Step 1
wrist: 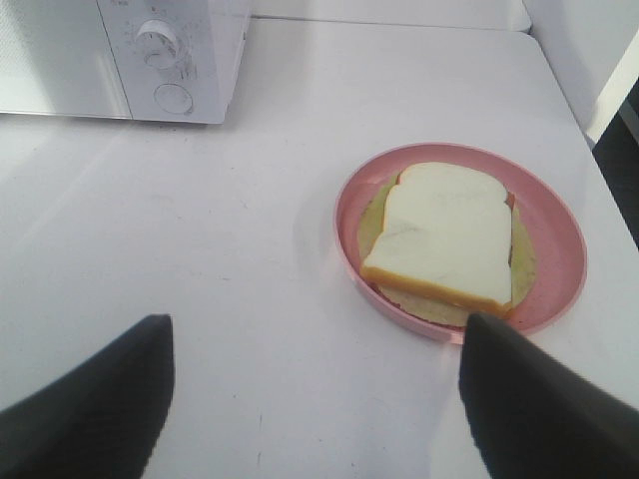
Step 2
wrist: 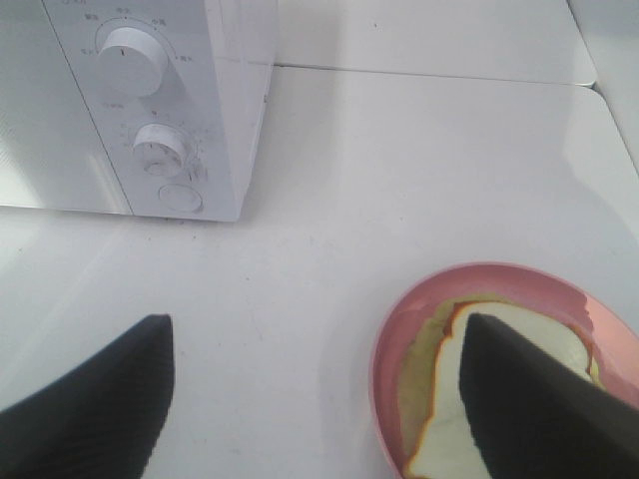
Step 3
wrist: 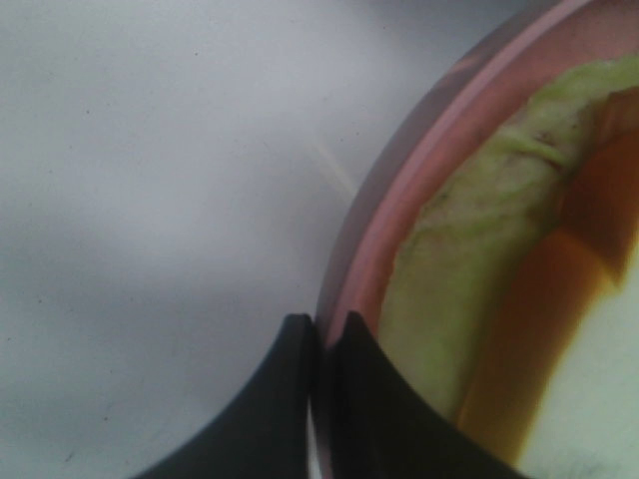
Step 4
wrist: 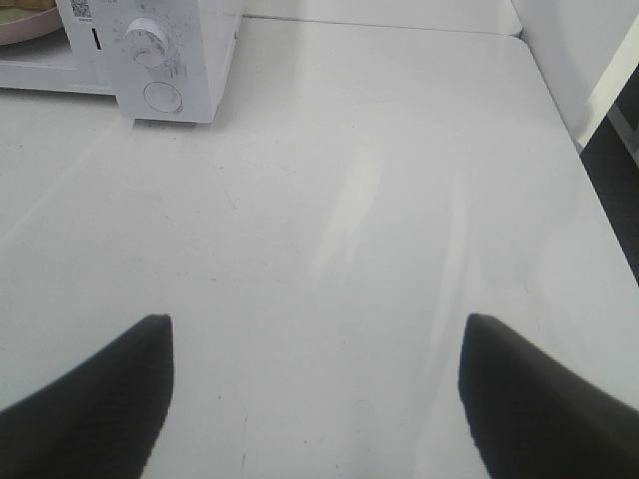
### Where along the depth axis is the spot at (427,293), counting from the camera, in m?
0.413

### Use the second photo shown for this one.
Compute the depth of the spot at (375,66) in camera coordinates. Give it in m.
0.604

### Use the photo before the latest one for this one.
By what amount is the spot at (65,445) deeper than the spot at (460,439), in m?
0.153

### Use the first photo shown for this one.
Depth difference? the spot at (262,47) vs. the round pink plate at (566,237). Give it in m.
0.212

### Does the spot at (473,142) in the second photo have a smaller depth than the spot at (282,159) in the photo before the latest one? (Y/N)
N

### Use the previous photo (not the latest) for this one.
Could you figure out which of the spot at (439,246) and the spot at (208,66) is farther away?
spot at (208,66)

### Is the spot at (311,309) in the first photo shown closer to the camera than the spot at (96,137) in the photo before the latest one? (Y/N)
N

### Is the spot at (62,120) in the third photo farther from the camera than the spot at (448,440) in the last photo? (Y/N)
N

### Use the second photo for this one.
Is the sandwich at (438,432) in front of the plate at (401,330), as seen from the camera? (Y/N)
Y

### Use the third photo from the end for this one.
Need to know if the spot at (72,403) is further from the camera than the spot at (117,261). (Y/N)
N

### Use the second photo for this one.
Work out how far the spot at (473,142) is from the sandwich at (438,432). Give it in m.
0.325

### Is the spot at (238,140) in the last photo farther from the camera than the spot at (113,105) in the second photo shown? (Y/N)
Y

